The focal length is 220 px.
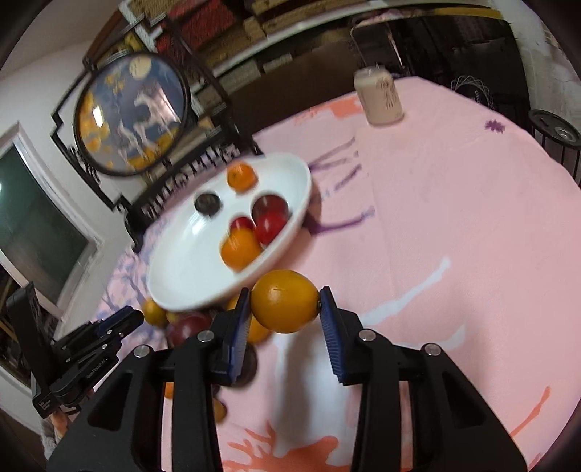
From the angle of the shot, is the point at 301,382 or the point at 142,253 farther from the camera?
the point at 142,253

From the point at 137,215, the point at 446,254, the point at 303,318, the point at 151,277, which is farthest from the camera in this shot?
the point at 137,215

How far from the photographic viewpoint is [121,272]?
0.45 metres

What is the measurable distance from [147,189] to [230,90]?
0.86m

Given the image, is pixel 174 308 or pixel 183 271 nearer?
pixel 174 308

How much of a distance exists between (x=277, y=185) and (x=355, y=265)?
0.572 feet

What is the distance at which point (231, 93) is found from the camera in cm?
97.8

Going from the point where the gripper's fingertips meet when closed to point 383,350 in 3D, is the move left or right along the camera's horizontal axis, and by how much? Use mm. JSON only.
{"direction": "right", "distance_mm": 33}

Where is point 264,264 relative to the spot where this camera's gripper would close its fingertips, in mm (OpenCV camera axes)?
(-20, -14, 53)

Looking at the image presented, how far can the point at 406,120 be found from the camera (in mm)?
278

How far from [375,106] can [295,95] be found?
0.84 meters

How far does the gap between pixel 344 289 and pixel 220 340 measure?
111mm

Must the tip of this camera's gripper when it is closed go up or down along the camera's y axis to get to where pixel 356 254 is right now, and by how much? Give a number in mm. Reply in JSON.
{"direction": "up", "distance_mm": 22}

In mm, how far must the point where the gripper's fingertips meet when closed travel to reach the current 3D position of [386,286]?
72

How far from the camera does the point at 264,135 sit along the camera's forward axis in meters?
0.54

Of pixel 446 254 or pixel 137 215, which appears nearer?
pixel 446 254

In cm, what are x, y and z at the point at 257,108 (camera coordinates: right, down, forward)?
(-15.6, -67.1, 102.5)

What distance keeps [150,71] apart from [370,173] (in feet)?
1.61

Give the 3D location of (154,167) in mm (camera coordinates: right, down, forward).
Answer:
(-309, -162, 436)

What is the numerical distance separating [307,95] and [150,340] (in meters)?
1.13

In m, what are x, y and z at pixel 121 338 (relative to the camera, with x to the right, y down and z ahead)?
(-0.169, 0.104, 0.162)

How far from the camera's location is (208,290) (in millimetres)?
228

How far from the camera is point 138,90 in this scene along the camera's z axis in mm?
325

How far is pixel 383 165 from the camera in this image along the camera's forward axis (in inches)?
9.12

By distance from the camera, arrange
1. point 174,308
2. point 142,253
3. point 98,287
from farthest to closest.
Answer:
point 98,287, point 142,253, point 174,308

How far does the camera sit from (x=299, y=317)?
0.358ft

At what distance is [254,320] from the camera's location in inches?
6.03
